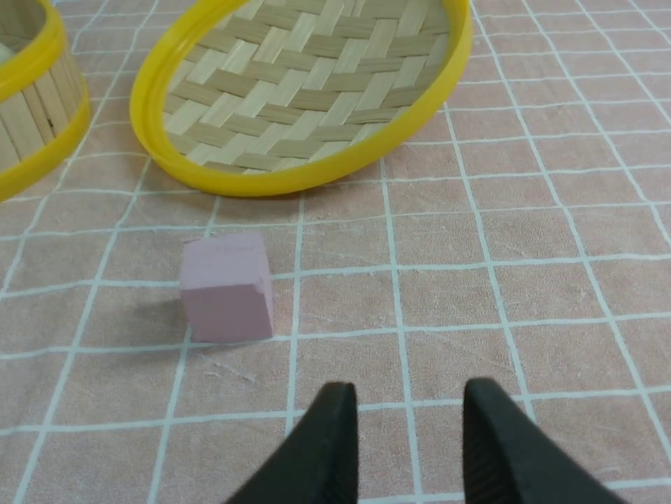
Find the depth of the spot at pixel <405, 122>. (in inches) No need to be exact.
13in
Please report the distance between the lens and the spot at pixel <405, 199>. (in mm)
354mm
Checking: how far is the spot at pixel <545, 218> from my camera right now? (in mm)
333mm
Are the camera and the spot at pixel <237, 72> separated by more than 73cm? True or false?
False
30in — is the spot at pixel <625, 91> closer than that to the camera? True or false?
True
